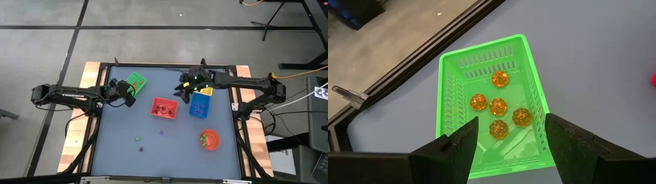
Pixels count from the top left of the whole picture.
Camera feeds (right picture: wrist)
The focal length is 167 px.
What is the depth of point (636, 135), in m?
0.18
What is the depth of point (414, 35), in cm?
161.9
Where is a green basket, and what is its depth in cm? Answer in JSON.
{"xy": [491, 102], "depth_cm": 22.5}
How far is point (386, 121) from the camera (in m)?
0.26
